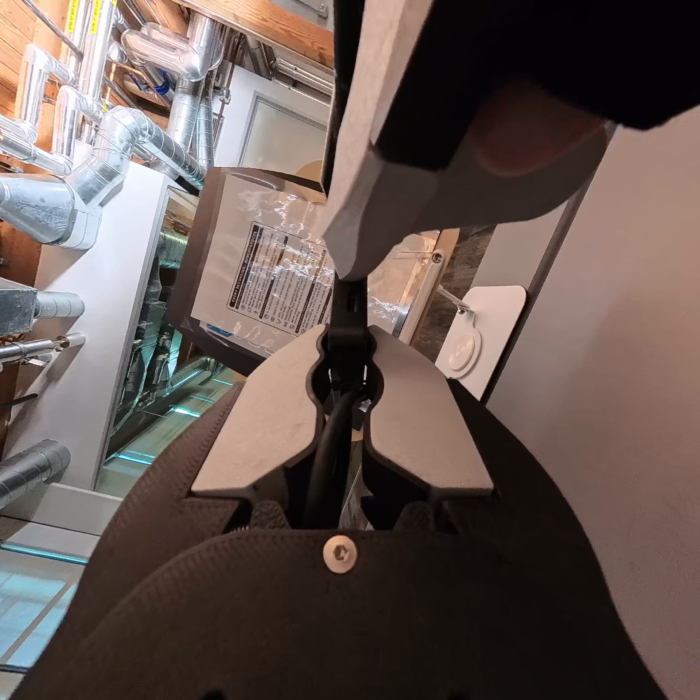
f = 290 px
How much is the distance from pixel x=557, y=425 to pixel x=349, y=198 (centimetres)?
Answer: 31.3
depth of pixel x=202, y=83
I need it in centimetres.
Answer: 280.9
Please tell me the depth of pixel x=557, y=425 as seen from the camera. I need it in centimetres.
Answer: 28.1
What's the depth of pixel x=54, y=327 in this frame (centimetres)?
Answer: 246.1
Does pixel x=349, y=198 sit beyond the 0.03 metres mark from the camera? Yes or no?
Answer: yes
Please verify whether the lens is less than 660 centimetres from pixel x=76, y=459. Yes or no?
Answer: yes
